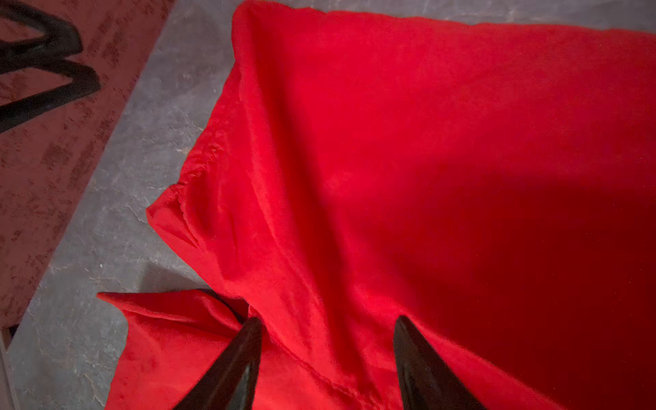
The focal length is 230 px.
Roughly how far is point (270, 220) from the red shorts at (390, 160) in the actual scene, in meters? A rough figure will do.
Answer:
0.10m
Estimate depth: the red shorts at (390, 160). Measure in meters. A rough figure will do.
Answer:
0.17m
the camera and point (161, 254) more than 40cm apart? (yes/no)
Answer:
no
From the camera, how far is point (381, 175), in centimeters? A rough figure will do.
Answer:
17cm
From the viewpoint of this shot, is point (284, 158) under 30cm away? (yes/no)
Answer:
yes
